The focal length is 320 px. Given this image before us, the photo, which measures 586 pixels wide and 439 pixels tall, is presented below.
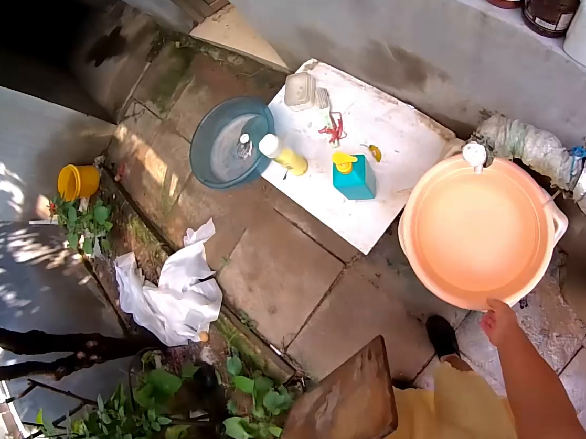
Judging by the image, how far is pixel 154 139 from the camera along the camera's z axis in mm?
1989

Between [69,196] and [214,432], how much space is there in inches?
72.45

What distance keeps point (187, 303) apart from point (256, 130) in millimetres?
850

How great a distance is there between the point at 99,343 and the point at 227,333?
26.04 inches

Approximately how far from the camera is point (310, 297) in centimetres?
137.2

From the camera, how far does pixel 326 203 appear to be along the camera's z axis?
97.2 centimetres

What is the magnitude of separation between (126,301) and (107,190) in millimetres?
854

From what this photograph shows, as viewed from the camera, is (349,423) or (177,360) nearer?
(349,423)

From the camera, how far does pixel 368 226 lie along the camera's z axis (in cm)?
91.0

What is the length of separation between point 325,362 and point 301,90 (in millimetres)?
1101

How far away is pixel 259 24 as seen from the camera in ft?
3.811

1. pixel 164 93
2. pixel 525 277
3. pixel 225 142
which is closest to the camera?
pixel 525 277

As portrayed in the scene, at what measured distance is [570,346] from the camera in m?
0.872

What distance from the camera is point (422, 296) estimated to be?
117.6cm

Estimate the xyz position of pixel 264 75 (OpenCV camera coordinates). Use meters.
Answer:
(-0.177, -0.777, 1.618)

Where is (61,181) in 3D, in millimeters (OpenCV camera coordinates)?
(-1720, -339, 1908)

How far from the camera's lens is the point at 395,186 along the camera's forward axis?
2.931 ft

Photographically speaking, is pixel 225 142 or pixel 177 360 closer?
pixel 225 142

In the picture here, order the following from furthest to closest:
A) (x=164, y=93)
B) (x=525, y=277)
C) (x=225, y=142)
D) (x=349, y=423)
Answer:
(x=164, y=93), (x=225, y=142), (x=525, y=277), (x=349, y=423)

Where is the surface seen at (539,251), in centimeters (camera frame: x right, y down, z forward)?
(56.7, 5.8, 58.7)

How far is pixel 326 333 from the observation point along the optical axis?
4.328 ft

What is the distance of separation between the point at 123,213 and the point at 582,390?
2697mm

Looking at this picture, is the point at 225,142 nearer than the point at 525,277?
No
